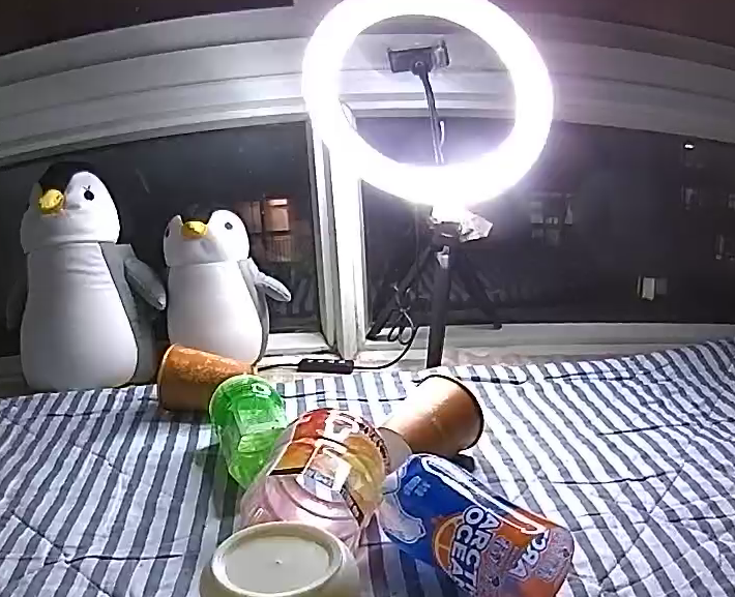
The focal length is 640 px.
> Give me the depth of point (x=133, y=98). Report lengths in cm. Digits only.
74.5
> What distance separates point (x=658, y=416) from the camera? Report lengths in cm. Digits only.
61.6
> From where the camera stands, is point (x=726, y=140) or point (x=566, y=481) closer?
point (x=566, y=481)
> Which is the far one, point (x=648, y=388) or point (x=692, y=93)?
point (x=692, y=93)
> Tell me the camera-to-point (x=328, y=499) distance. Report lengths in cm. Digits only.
36.1
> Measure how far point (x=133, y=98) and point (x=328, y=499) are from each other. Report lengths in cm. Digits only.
60.0
